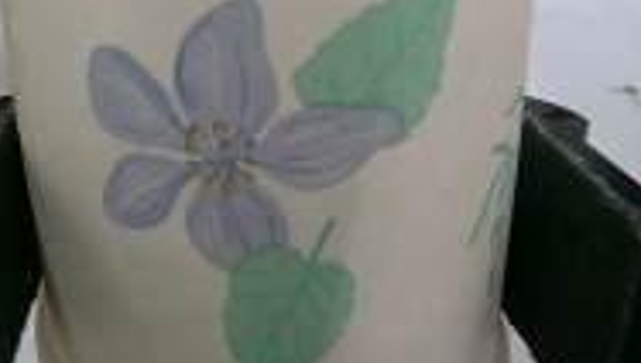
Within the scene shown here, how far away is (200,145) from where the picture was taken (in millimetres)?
73

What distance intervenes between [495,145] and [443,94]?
0.01 m

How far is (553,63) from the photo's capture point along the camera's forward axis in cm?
32.0

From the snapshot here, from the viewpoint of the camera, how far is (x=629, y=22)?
1.136 ft

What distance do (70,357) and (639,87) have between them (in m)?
0.27

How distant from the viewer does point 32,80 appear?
7.8cm

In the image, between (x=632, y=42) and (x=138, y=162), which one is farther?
(x=632, y=42)

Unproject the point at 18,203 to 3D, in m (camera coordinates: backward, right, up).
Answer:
(-0.089, -0.038, -0.003)

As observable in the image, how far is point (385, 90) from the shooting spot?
73 millimetres

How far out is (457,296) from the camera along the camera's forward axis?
88 millimetres

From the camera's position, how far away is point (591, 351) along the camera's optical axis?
8.8cm

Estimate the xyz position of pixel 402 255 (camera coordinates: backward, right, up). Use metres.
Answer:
(-0.081, 0.008, -0.008)

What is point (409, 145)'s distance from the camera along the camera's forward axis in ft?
0.25

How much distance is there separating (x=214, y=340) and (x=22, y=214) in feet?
0.10

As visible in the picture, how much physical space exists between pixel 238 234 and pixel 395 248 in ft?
0.06

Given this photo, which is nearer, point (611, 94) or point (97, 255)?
point (97, 255)

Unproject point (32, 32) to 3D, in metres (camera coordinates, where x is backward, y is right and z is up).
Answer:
(-0.075, -0.030, 0.016)

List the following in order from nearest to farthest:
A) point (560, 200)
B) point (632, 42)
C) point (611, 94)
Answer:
point (560, 200) → point (611, 94) → point (632, 42)

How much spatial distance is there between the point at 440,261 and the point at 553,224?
0.060 ft

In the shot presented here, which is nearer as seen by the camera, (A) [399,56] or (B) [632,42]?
(A) [399,56]

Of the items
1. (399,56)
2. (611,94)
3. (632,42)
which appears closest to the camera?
(399,56)

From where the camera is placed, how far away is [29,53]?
0.250ft
